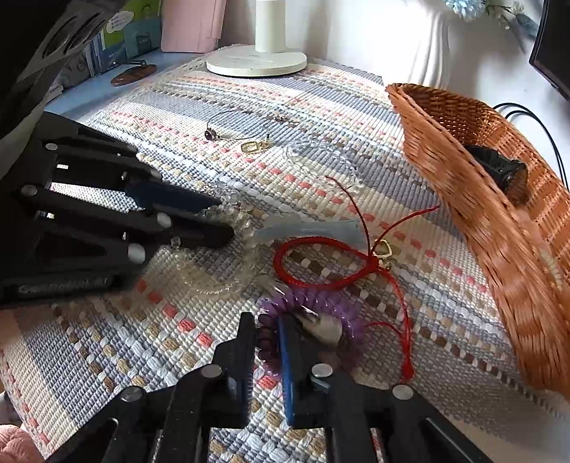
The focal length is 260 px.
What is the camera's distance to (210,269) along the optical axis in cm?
14.4

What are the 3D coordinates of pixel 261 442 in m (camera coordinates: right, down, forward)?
(-0.009, 0.096, 0.090)

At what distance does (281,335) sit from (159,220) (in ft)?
0.237

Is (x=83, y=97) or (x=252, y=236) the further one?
(x=83, y=97)

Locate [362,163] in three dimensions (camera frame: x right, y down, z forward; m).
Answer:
(0.067, -0.060, 0.214)

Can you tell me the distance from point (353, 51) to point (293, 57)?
11.1 centimetres

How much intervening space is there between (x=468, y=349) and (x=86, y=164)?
24.4 centimetres

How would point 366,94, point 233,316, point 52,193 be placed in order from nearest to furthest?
point 52,193 < point 233,316 < point 366,94

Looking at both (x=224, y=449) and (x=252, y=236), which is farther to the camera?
(x=252, y=236)

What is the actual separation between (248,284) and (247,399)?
0.252ft

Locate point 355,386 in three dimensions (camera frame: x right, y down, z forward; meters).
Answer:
(0.023, 0.048, 0.070)

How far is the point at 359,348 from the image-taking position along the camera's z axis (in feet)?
0.388

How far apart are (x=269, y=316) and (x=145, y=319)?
2.73 inches

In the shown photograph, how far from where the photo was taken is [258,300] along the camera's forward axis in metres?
0.135

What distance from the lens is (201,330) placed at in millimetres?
122

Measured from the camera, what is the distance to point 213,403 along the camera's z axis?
0.211 ft

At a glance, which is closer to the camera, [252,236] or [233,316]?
[233,316]

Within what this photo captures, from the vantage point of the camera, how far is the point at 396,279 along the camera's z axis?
148mm

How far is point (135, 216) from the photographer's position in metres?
0.094

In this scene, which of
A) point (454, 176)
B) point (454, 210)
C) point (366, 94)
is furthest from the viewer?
point (366, 94)

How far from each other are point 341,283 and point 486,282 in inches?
4.79

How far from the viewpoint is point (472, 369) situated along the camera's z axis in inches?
4.44

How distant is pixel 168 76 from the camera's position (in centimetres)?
33.2
